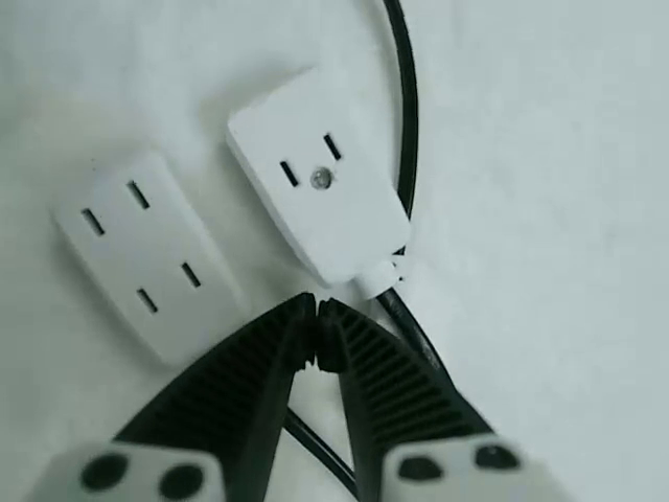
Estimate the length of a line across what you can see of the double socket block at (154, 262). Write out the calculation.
Real span ~ 3.2 cm
Opposite edges: (104, 294), (207, 230)
Span in pixels = sqrt((207 - 104)**2 + (294 - 230)**2) = 121 px
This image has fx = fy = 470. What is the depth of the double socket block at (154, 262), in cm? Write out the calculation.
Depth = focal length * real span / span in pixels = 470 * 3.2 / 121 = 12.4 cm
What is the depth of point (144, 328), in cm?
13.1
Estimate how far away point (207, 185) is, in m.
0.140
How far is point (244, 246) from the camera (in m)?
0.142
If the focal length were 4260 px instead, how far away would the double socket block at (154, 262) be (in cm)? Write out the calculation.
Depth = focal length * real span / span in pixels = 4260 * 3.2 / 121 = 112.7 cm
